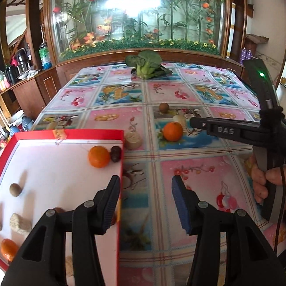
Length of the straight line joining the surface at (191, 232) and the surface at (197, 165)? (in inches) Roughly 5.6 in
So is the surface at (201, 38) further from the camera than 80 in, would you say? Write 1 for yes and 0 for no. 0
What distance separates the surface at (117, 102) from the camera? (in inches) Roughly 12.3 in
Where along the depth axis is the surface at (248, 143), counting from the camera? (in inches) Roughly 4.1 in
